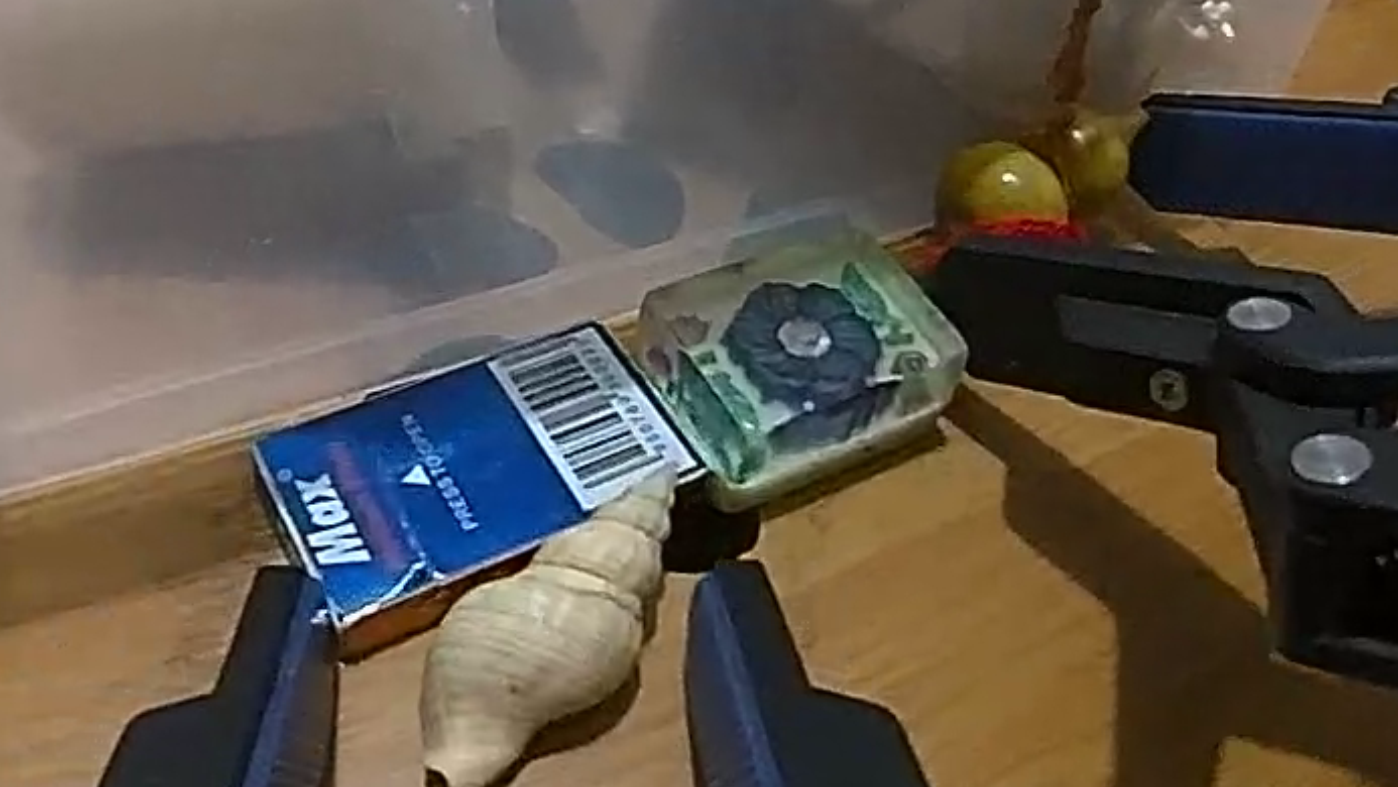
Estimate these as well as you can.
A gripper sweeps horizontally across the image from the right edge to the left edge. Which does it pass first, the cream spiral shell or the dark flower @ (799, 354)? the dark flower
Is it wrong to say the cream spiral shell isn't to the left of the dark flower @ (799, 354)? yes
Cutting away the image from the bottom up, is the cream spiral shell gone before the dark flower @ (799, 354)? yes
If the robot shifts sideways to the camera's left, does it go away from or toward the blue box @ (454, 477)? toward
